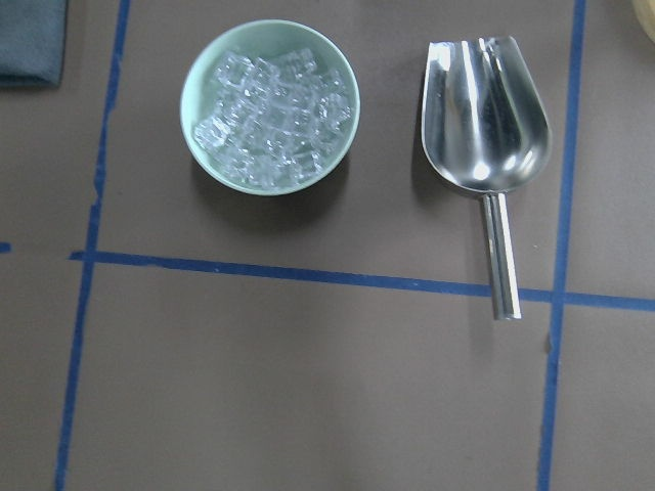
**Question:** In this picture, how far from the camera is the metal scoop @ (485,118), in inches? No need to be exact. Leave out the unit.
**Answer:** 15

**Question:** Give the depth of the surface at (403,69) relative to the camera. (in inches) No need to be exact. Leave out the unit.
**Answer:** 16

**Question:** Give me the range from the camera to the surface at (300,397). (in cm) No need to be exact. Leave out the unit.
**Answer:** 40

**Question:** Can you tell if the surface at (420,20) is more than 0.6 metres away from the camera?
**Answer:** no

